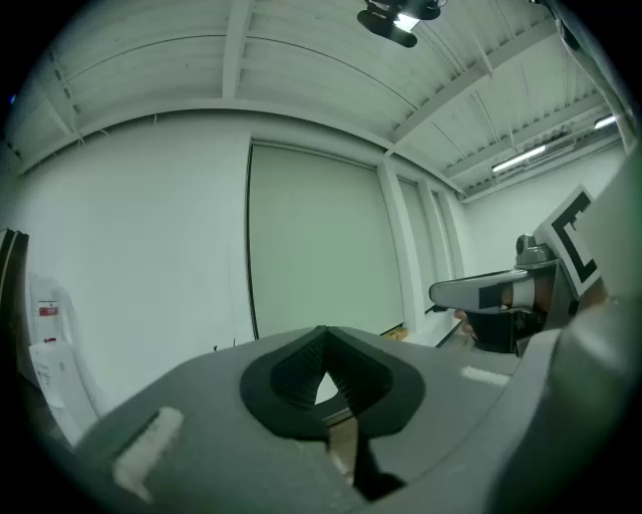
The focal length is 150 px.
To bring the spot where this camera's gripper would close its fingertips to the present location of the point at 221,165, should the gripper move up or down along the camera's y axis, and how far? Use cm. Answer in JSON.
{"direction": "up", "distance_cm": 68.1}

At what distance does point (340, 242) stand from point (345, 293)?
45.2 cm

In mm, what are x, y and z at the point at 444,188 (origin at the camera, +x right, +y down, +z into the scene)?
(2554, -1375, 2503)

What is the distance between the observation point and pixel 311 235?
1.229 m

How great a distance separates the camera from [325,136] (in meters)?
1.287

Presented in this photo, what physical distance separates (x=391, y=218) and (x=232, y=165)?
165.7 cm

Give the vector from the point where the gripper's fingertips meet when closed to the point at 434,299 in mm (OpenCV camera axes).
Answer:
(124, 1, 40)

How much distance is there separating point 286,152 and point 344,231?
952 millimetres

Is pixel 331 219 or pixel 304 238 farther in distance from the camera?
pixel 331 219

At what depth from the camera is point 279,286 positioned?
1.056 meters

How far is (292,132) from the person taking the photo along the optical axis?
1.147m

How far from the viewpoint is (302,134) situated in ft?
3.900

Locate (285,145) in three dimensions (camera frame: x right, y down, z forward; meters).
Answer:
(-0.361, -1.054, 1.254)

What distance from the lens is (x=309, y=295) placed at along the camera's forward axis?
113.5 cm

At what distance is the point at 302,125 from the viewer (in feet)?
3.927

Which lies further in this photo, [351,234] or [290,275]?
[351,234]

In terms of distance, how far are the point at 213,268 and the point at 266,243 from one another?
411mm

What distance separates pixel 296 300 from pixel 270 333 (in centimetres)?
30.5

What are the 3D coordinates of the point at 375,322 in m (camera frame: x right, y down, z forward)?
(0.515, 0.672, 1.352)

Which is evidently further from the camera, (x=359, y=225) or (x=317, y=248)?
(x=359, y=225)

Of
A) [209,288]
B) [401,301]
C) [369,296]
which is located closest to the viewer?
[209,288]

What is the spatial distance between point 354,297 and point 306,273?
0.496 metres

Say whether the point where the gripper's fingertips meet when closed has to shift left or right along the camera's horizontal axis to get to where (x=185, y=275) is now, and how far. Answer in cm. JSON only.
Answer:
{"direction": "left", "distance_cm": 78.7}

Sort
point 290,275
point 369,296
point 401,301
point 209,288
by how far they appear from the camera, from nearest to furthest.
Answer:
point 209,288, point 290,275, point 369,296, point 401,301

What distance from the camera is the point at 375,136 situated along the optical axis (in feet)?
4.527

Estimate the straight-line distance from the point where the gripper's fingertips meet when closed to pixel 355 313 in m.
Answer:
1.292

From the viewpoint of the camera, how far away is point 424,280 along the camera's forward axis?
1819 mm
